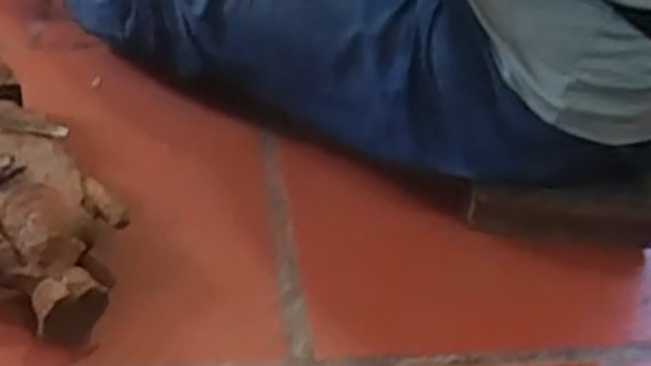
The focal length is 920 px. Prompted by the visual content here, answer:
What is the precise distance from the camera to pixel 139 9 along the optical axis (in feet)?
2.903

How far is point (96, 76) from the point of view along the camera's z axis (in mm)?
996

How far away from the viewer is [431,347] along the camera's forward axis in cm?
81.2

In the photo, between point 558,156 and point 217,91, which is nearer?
point 558,156

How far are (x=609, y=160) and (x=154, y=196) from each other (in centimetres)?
41.8

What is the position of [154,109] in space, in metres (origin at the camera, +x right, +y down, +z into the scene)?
(-0.178, -0.076, 0.946)

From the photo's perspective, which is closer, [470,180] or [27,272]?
[27,272]

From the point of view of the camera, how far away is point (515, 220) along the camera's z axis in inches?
34.74

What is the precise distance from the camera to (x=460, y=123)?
2.611ft

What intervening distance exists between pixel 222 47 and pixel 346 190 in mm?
181

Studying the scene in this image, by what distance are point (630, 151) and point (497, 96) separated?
0.466ft

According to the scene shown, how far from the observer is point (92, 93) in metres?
0.971

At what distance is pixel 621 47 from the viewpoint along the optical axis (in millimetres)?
756

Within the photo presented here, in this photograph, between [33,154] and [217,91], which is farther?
[217,91]

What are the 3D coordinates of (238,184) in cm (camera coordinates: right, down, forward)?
(-8.4, 0.1, 87.9)

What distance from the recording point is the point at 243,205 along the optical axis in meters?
0.860

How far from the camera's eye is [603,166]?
83.1 centimetres

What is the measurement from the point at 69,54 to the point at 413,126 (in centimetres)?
45.2

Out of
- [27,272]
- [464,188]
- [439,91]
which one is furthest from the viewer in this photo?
[464,188]

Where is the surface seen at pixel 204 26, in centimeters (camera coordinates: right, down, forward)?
(-11.4, -14.8, 85.8)

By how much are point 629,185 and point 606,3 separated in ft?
0.635

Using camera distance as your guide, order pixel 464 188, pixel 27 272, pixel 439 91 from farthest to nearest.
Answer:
pixel 464 188 > pixel 439 91 > pixel 27 272

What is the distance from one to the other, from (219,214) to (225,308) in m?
0.117
